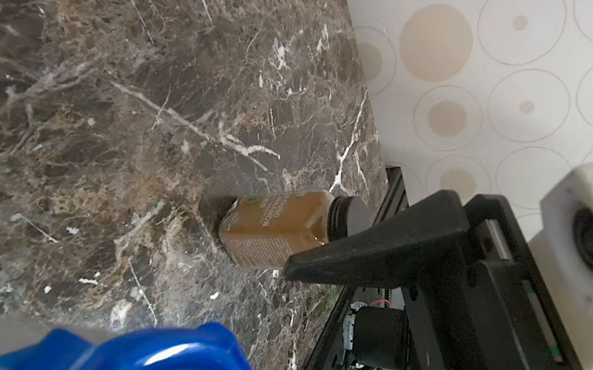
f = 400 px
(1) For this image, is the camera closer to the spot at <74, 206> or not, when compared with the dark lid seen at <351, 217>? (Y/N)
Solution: Y
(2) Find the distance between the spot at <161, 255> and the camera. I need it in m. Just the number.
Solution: 0.257
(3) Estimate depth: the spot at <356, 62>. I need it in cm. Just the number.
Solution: 55.9
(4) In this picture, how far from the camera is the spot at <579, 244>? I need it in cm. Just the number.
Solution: 10.7
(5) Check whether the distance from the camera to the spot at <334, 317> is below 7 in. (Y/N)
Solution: N
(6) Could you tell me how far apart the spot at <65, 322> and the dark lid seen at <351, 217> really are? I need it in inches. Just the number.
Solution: 6.7
